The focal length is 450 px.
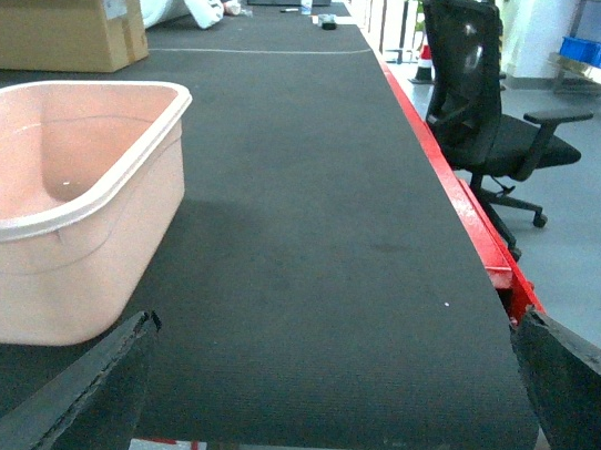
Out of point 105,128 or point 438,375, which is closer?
point 438,375

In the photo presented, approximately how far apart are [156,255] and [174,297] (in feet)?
0.255

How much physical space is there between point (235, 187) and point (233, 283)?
220 millimetres

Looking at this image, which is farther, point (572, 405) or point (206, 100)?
point (206, 100)

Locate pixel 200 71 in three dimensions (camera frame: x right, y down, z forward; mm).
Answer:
(-283, -432, 1246)

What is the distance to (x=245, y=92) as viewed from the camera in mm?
1061

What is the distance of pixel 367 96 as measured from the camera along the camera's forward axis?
1.042 metres

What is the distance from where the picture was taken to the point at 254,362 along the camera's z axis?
1.238 ft

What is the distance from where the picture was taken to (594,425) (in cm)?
7.7

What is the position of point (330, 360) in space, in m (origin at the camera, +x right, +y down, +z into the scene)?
(0.026, 0.116, 0.379)

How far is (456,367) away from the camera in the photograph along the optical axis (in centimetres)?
37.7

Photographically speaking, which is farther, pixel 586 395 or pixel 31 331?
pixel 31 331

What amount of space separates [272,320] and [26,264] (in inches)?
8.12

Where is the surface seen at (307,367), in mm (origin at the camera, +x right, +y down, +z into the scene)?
(6, 120, 374)

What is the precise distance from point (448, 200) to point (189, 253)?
0.358 meters

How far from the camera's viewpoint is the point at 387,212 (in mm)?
586

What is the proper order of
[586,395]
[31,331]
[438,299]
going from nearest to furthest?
1. [586,395]
2. [31,331]
3. [438,299]

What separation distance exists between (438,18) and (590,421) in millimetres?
1818

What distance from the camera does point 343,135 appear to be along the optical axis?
2.726 feet

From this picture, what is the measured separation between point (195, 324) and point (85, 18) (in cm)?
106.3

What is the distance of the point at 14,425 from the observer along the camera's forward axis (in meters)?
0.068

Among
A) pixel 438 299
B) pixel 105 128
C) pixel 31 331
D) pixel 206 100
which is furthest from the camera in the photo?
pixel 206 100

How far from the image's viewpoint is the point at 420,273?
0.476 meters
